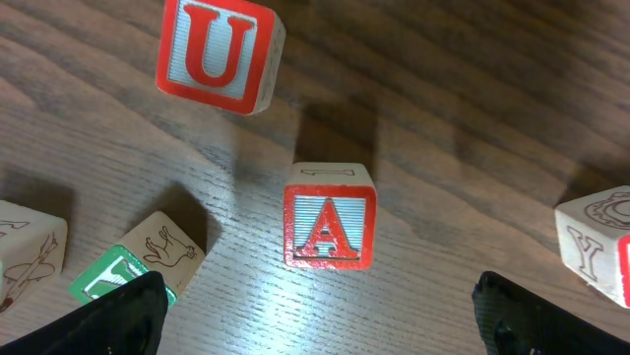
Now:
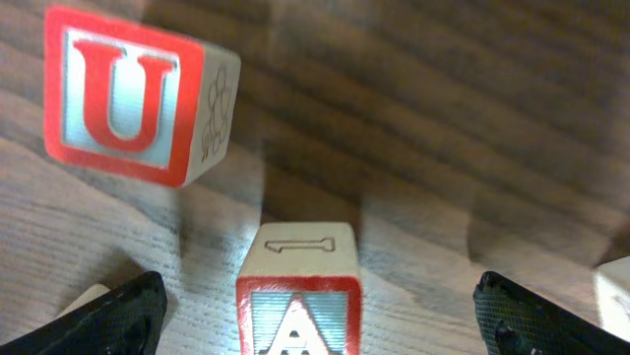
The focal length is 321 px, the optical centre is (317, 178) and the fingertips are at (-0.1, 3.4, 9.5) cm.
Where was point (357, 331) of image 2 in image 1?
[372, 232]
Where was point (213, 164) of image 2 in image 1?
[265, 107]
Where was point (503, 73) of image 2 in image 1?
[485, 47]
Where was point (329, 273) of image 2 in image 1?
[353, 184]
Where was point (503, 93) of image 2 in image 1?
[485, 63]
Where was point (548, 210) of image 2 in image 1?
[519, 158]
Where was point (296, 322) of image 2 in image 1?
[327, 224]
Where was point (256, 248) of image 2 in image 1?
[294, 173]
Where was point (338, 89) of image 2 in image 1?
[359, 56]
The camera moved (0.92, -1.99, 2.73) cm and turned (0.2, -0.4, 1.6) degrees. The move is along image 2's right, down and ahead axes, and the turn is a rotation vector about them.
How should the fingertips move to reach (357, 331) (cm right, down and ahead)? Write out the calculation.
In image 1: (372, 232)
Lens distortion: small
Corrected for the turn = (372, 232) rotated by (-0.2, 0.4, -1.6) degrees = (376, 232)
Shift in y = 232 − 331 = -99 px
Pixels from centre = 232 − 178 = 54 px
Depth = (focal length × move down − pixels from centre × move ahead) / shift = (321 × (-1.99) − 54 × 2.73) / (-99) = (-638.79 − 147.42) / (-99) = -786.21 / (-99) = 7.9 cm
Right of the camera = (x − centre x) × depth / focal length = (357 − 317) × 7.9 / 321 = 1.0 cm
Down from the camera = (y − centre y) × depth / focal length = (331 − 178) × 7.9 / 321 = 3.8 cm
Offset = (right, down, depth) − fingertips = (1.0, 3.8, 7.9) − (-0.1, 3.4, 9.5) = (1.1, 0.4, -1.6) cm
Would the fingertips close on that exact spot? yes
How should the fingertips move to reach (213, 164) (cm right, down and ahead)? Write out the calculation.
In image 1: (265, 107)
Lens distortion: small
Corrected for the turn = (265, 107) rotated by (-0.2, 0.4, -1.6) degrees = (265, 110)
Shift in y = 110 − 164 = -54 px
Pixels from centre = 110 − 178 = -68 px
Depth = (focal length × move down − pixels from centre × move ahead) / shift = (321 × (-1.99) − (-68) × 2.73) / (-54) = (-638.79 − (-185.64)) / (-54) = -453.15 / (-54) = 8.4 cm
Right of the camera = (x − centre x) × depth / focal length = (213 − 317) × 8.4 / 321 = -2.7 cm
Down from the camera = (y − centre y) × depth / focal length = (164 − 178) × 8.4 / 321 = -0.4 cm
Offset = (right, down, depth) − fingertips = (-2.7, -0.4, 8.4) − (-0.1, 3.4, 9.5) = (-2.6, -3.8, -1.1) cm
Would the fingertips close on that exact spot? no
